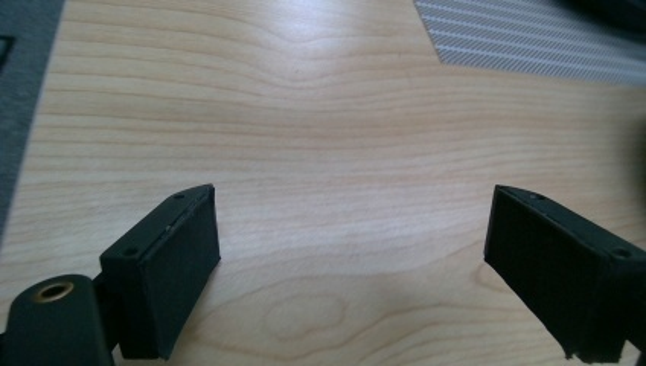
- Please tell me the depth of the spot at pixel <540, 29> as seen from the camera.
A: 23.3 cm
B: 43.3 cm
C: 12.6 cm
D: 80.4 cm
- A: 23.3 cm
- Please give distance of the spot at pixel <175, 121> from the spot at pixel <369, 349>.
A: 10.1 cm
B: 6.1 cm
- A: 10.1 cm
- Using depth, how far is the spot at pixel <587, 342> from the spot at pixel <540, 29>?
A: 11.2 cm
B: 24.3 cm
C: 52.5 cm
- B: 24.3 cm
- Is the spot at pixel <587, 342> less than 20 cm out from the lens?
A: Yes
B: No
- A: Yes
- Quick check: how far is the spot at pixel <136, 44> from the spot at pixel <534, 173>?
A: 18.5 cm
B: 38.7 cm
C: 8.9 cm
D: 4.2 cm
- A: 18.5 cm
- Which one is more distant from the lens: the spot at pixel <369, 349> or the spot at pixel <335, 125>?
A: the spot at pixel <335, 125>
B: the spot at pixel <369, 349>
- A: the spot at pixel <335, 125>
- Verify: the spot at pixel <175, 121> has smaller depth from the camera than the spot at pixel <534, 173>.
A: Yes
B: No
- A: Yes
